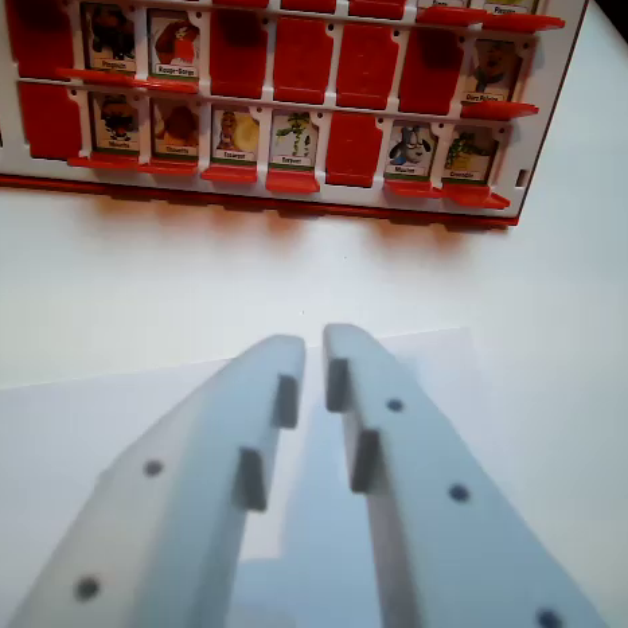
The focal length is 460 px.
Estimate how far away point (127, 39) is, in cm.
22.8
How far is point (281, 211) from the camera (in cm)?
26.8
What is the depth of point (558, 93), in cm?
22.9
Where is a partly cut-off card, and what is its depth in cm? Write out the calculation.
Location: (109, 30)
Edges: (85, 39), (133, 37)
Size in pixels = sqrt((133 - 85)^2 + (39 - 37)^2) = 48 px
Physical size: about 2.4 cm
Distance = focal length * physical size / size in pixels = 460 * 2.4 / 48 = 23.0 cm
